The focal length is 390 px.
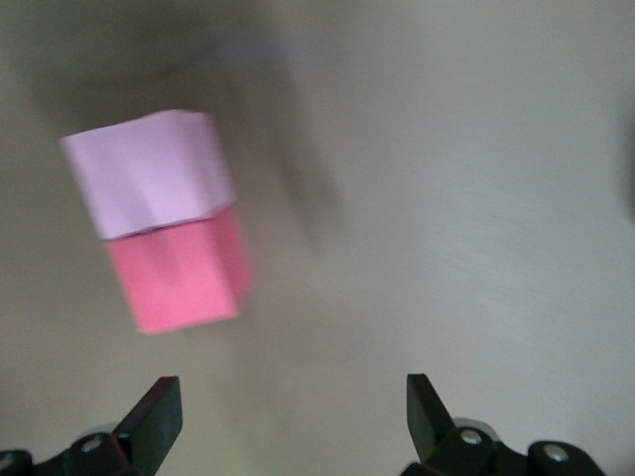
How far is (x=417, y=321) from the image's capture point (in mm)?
287

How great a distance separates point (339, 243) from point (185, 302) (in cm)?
11.1

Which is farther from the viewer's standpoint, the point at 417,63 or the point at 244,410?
the point at 244,410

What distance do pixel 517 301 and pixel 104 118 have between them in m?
0.32

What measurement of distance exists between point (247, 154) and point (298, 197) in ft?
0.15

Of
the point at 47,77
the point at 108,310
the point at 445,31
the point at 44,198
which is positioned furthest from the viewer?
the point at 108,310

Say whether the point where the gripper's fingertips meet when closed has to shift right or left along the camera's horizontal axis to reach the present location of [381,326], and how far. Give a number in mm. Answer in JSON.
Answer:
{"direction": "right", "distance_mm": 57}

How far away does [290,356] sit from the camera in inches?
11.93

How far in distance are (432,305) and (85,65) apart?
0.29 metres

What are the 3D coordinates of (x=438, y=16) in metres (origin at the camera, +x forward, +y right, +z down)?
(0.229, 0.071, -0.134)

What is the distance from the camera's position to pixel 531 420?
0.30 meters

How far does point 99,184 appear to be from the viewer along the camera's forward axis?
213 millimetres

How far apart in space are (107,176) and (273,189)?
102 mm

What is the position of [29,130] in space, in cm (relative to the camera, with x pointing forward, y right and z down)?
(26.8, -20.5, -7.7)

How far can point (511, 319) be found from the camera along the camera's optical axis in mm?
281

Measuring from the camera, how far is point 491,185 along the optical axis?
255 millimetres

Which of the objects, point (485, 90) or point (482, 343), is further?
point (482, 343)

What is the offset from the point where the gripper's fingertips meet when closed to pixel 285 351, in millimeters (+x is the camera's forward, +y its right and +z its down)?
(138, -16, 28)

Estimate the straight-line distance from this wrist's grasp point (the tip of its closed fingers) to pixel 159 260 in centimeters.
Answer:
11.1

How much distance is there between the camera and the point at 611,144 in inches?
9.49

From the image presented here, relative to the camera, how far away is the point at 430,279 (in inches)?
10.88

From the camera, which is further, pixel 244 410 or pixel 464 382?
pixel 244 410

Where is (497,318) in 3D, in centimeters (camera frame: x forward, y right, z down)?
(28.1, 13.1, 5.8)

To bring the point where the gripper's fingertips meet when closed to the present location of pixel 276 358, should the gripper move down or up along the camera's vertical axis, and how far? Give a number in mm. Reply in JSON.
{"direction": "down", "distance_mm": 35}

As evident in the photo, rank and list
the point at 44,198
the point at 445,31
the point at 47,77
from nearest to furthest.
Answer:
1. the point at 445,31
2. the point at 47,77
3. the point at 44,198

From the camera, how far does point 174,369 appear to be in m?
0.31

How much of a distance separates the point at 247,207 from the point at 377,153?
97 millimetres
